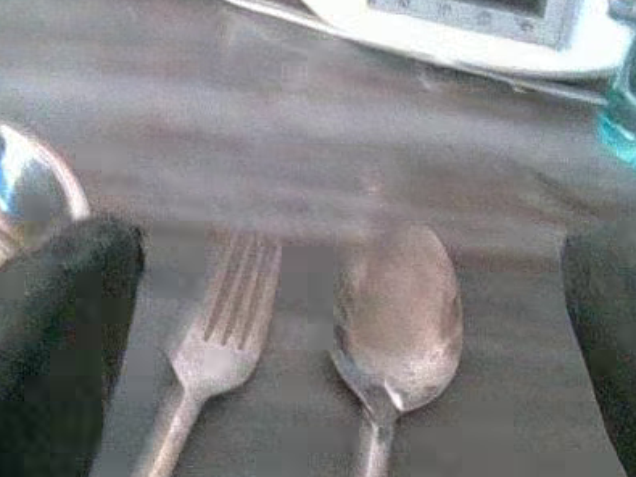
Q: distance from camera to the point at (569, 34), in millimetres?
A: 374 mm
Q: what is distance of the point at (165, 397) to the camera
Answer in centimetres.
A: 17.5 cm
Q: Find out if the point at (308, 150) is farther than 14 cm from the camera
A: yes
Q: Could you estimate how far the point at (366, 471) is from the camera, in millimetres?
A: 168 mm
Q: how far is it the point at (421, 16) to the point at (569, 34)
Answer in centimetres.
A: 8.6 cm
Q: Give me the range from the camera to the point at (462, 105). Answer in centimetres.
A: 37.3 cm
